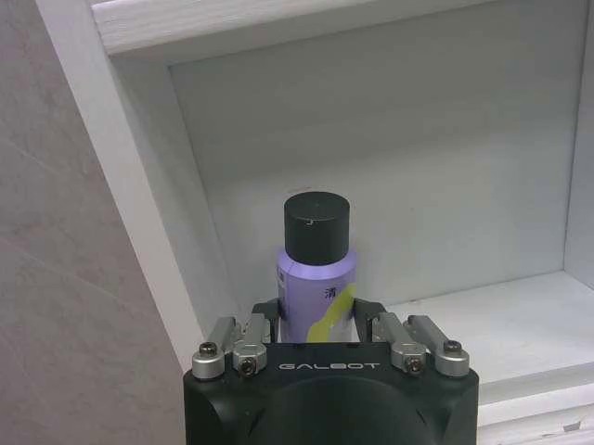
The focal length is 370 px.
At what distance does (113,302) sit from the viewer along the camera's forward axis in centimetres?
29.0

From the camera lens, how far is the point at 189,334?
18.3 cm

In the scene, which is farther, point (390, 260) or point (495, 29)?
point (390, 260)

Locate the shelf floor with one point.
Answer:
(520, 320)

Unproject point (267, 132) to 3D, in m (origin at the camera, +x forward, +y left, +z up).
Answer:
(0.246, 0.021, 0.064)

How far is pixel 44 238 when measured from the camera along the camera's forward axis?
26.8 centimetres

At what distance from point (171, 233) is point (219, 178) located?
9.1cm

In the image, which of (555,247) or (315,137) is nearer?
(315,137)

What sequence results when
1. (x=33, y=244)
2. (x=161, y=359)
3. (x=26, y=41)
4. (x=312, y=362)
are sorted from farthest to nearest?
(x=161, y=359), (x=33, y=244), (x=26, y=41), (x=312, y=362)

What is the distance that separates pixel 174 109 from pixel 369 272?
0.18 metres

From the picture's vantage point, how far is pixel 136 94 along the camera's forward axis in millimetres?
162

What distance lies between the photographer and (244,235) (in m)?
0.27

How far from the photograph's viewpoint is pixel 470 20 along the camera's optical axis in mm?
229

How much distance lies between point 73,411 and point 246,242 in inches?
9.13

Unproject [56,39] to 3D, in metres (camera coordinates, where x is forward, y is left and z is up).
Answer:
(0.134, 0.089, 0.069)

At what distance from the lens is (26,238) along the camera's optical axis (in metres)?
0.27

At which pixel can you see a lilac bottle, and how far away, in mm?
(317, 279), 185 mm

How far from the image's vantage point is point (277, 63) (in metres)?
0.23

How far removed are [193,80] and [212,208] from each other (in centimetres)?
8.5
